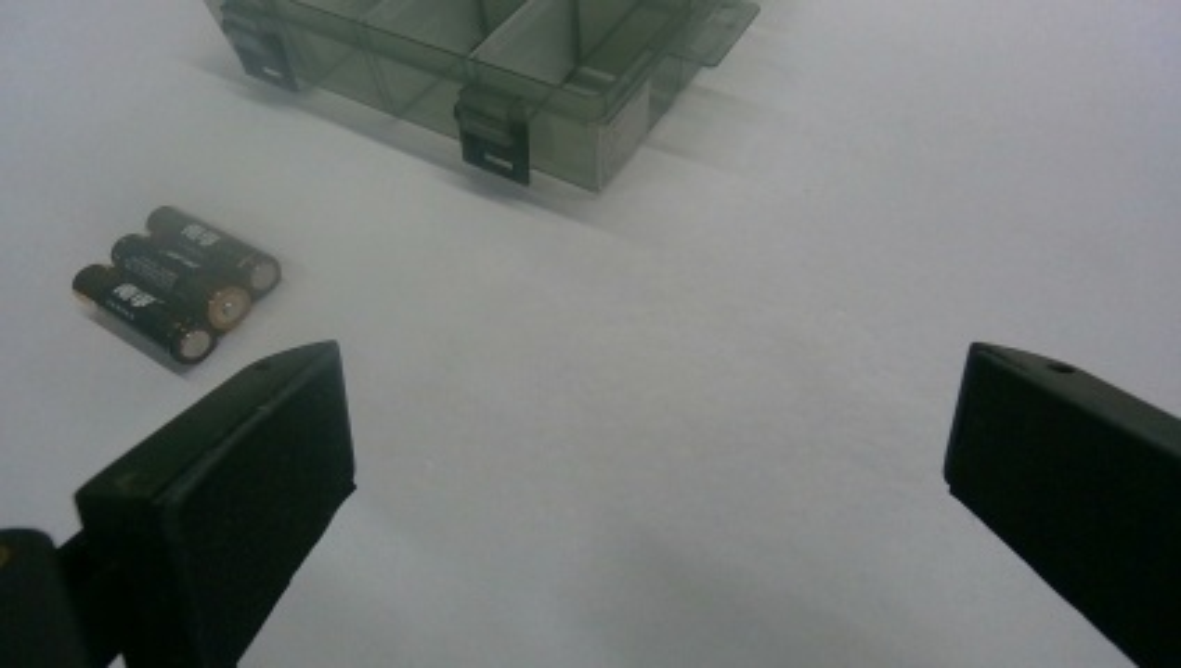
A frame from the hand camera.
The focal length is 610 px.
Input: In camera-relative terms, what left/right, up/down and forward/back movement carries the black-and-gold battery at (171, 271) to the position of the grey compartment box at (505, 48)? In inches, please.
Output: right: 4.0, then up: 3.1, then forward: 0.8
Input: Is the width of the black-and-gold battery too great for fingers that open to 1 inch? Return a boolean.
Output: false
